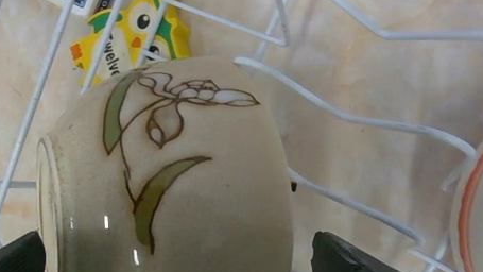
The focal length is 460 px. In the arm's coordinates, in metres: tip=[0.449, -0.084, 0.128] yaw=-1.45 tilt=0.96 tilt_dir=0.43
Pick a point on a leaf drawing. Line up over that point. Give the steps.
Leaf drawing: at (145, 210)
Going straight down, the gripper lands at: (178, 244)
Gap right in the picture ≈ 0.001 m
Gap up in the picture ≈ 0.011 m
Picture right, in the arm's axes = (cos(yaw), sin(yaw)) = (cos(-1.45), sin(-1.45)) = (0.121, -0.993)
Picture up, in the arm's axes = (-sin(yaw), cos(yaw)) = (0.993, 0.121)
Move = gap right × picture right + gap up × picture up = 0.001 × (0.121, -0.993) + 0.011 × (0.993, 0.121) = (0.011, 0.000) m
New position = tip + move = (0.449, -0.084) + (0.011, 0.000) = (0.460, -0.084) m
Length of the move = √(0.011² + 0.000²) = 0.011 m
Lined up already (within 0.02 m)? 0.011 < 0.02, so yes
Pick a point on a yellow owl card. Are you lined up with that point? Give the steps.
Yellow owl card: at (136, 31)
Going straight down, the gripper lands at: (178, 244)
Gap right in the picture ≈ -0.064 m
Gap up in the picture ≈ 0.107 m
Picture right, in the arm's axes = (cos(yaw), sin(yaw)) = (cos(-1.45), sin(-1.45)) = (0.121, -0.993)
Picture up, in the arm's axes = (-sin(yaw), cos(yaw)) = (0.993, 0.121)
Move = gap right × picture right + gap up × picture up = -0.064 × (0.121, -0.993) + 0.107 × (0.993, 0.121) = (0.099, 0.076) m
New position = tip + move = (0.449, -0.084) + (0.099, 0.076) = (0.548, -0.008) m
Length of the move = √(0.099² + 0.076²) = 0.125 m
Lined up (within 0.02 m)? 0.125 ≥ 0.02, so no
